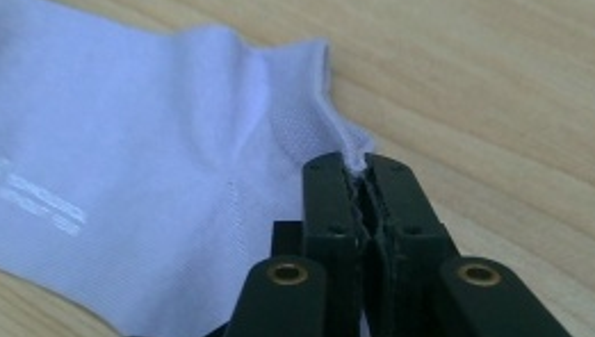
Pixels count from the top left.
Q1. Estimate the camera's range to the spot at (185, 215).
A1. 4 in

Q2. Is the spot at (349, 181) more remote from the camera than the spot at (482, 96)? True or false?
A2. false

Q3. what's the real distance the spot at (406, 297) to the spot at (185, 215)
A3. 2 in

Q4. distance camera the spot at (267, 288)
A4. 3 in

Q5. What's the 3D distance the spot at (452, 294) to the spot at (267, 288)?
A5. 1 in

